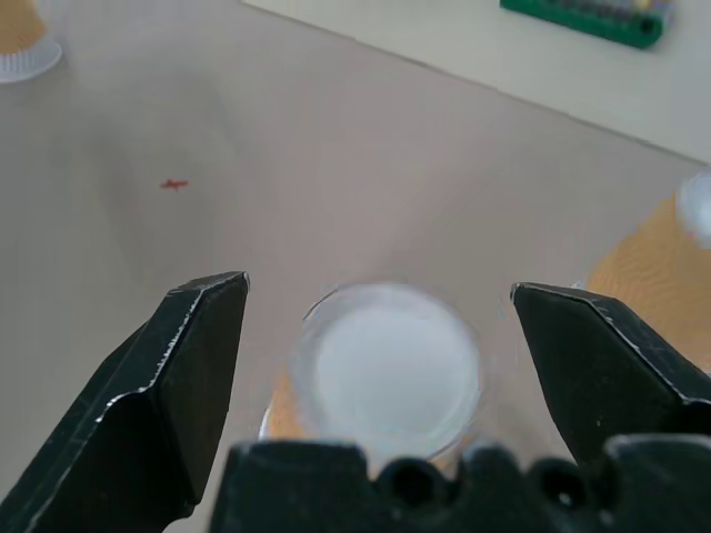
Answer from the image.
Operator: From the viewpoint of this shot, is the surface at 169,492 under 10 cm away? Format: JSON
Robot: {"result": true}
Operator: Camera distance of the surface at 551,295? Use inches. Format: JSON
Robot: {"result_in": 3.4}
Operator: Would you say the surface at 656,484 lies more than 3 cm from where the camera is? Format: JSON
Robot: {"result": true}
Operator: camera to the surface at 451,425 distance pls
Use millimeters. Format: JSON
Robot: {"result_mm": 111}
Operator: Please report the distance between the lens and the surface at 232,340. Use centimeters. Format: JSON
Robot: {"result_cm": 8.9}
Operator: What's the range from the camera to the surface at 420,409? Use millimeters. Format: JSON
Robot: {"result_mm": 112}
